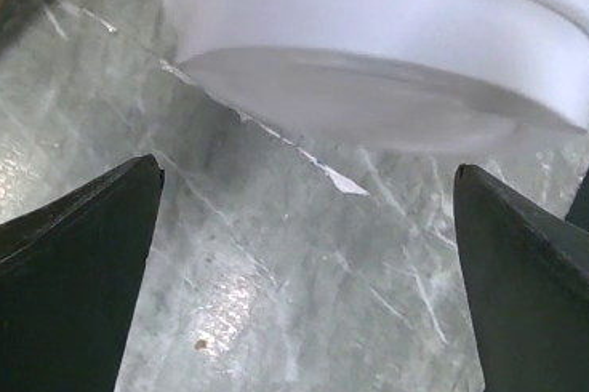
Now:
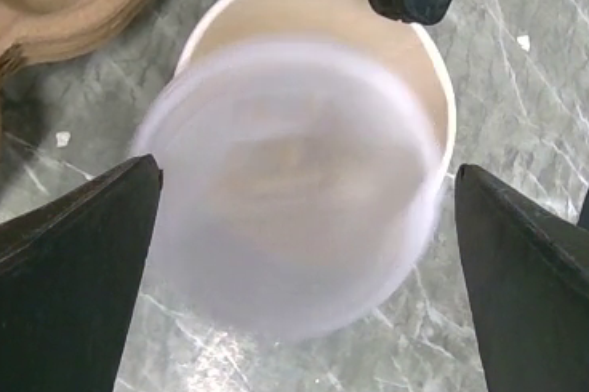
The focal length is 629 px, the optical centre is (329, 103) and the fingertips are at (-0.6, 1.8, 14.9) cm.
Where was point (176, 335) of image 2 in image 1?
[186, 194]
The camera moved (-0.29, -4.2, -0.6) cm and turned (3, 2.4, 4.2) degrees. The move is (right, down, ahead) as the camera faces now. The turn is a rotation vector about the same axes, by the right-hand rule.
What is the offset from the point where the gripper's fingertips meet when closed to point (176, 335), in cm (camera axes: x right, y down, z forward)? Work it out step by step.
Same point in image 1: (186, 194)
Lens distortion: small
With the camera's turn undone = (186, 194) rotated by (-3, -2.4, -4.2) degrees = (165, 240)
Shift in y = 240 − 335 = -95 px
Pixels from centre = 240 − 103 = 137 px
Depth = (focal length × move down − pixels from centre × move ahead) ÷ shift = (629 × (-4.2) − 137 × (-0.6)) ÷ (-95) = (-2641.8 − (-82.2)) ÷ (-95) = -2559.6 ÷ (-95) = 26.9 cm
Right of the camera = (x − centre x) × depth ÷ focal length = (176 − 329) × 26.9 ÷ 629 = -6.5 cm
Down from the camera = (y − centre y) × depth ÷ focal length = (335 − 103) × 26.9 ÷ 629 = 9.9 cm
From the fingertips = (right, down, depth) − fingertips = (-6.5, 9.9, 26.9) − (-0.6, 1.8, 14.9) = (-5.9, 8.1, 12.0) cm
Would closing now pinch that exact spot? no
